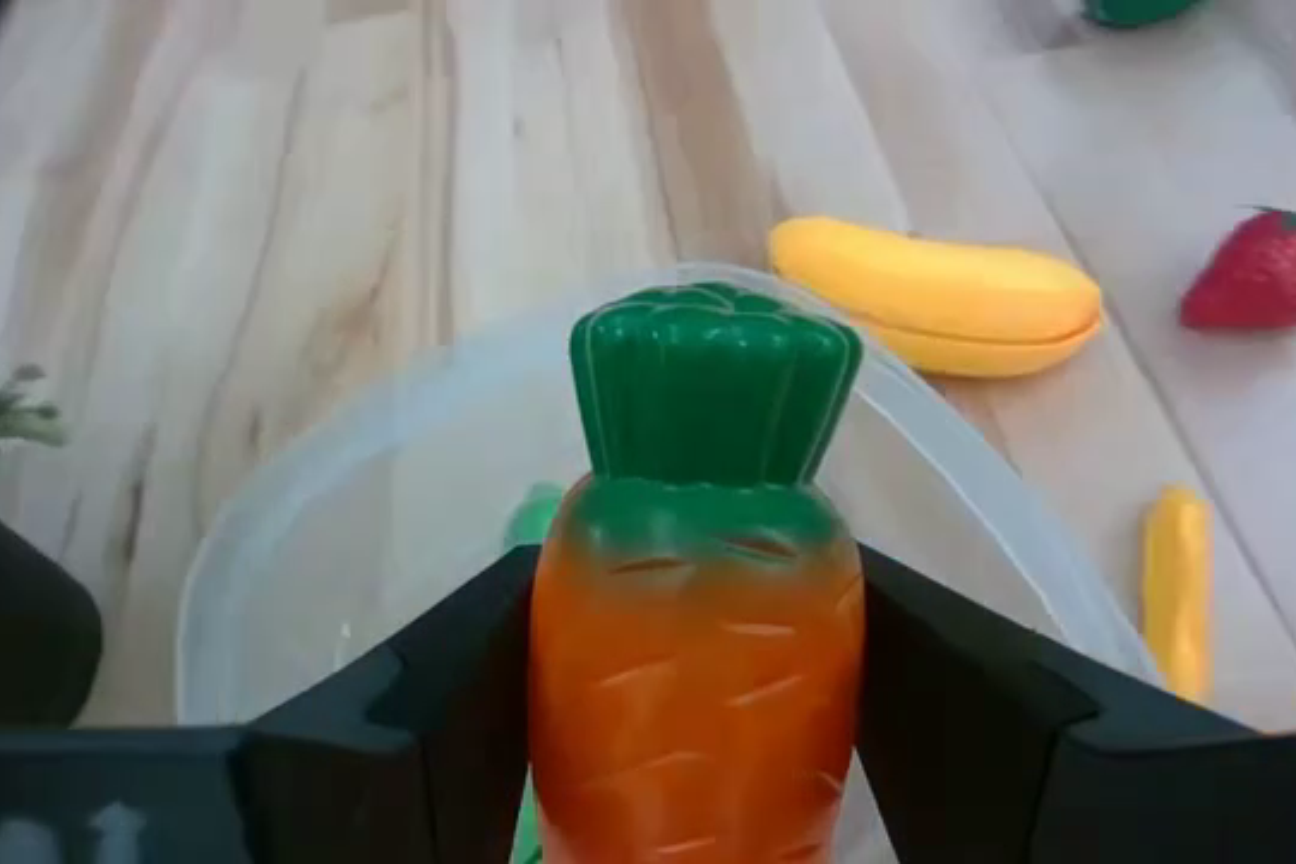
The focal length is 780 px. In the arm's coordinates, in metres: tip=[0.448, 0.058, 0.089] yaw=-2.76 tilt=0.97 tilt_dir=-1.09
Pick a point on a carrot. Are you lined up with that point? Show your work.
Carrot: at (699, 627)
Spot straight below the gripper: (679, 576)
Gap right in the image ≈ 0.003 m
Gap up in the image ≈ -0.019 m
Image right, in the arm's axes = (cos(yaw), sin(yaw)) = (cos(-2.76), sin(-2.76)) = (-0.928, -0.372)
Image up, in the arm's axes = (-sin(yaw), cos(yaw)) = (0.372, -0.928)
Move = gap right × image right + gap up × image up = 0.003 × (-0.928, -0.372) + (-0.019) × (0.372, -0.928) = (-0.010, 0.017) m
Goal = tip + move = (0.448, 0.058) + (-0.010, 0.017) = (0.438, 0.075) m
Distance to move = √((-0.010)² + 0.017²) = 0.01972 m
Lined up (within 0.02 m)? 0.01972 < 0.02, so yes
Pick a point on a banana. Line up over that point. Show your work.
Banana: at (942, 294)
Spot straight below the gripper: (679, 576)
Gap right in the image ≈ 0.073 m
Gap up in the image ≈ 0.106 m
Image right, in the arm's axes = (cos(yaw), sin(yaw)) = (cos(-2.76), sin(-2.76)) = (-0.928, -0.372)
Image up, in the arm's axes = (-sin(yaw), cos(yaw)) = (0.372, -0.928)
Move = gap right × image right + gap up × image up = 0.073 × (-0.928, -0.372) + 0.106 × (0.372, -0.928) = (-0.028, -0.126) m
Goal = tip + move = (0.448, 0.058) + (-0.028, -0.126) = (0.420, -0.068) m
Distance to move = √((-0.028)² + (-0.126)²) = 0.129 m
Lined up already (within 0.02 m)? 0.129 ≥ 0.02, so no
